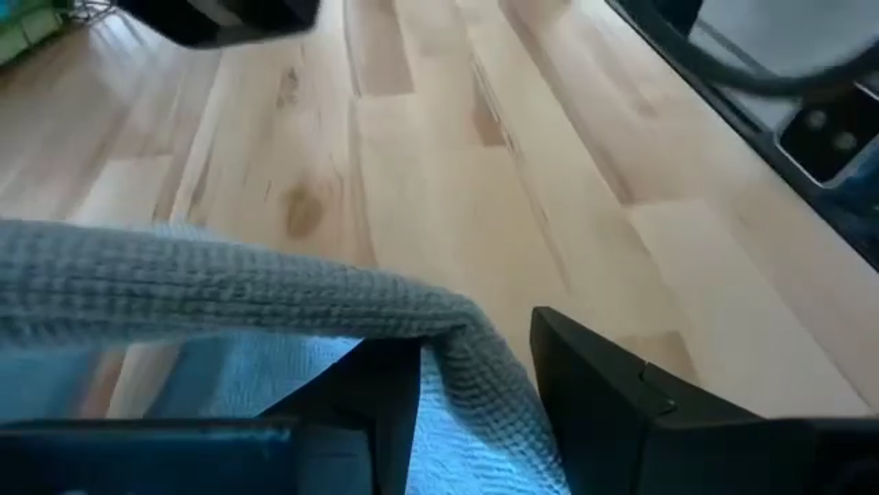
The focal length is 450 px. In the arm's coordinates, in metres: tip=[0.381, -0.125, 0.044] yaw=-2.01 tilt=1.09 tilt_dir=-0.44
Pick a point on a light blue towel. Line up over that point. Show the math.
Light blue towel: at (99, 286)
Spot straight below the gripper: (472, 420)
Error right in the picture ≈ -0.057 m
Error up in the picture ≈ -0.022 m, after correcting for the viewing angle (in raw pixels, the point is above the landing spot)
Picture right, in the arm's axes = (cos(yaw), sin(yaw)) = (cos(-2.01), sin(-2.01)) = (-0.425, -0.905)
Picture up, in the arm's axes = (-sin(yaw), cos(yaw)) = (0.905, -0.425)
Move = error right × picture right + error up × picture up = -0.057 × (-0.425, -0.905) + (-0.022) × (0.905, -0.425) = (0.004, 0.061) m
Goal = tip + move = (0.381, -0.125) + (0.004, 0.061) = (0.385, -0.064) m
Length of the move = √(0.004² + 0.061²) = 0.061 m
Lined up already (within 0.02 m)? 0.061 ≥ 0.02, so no
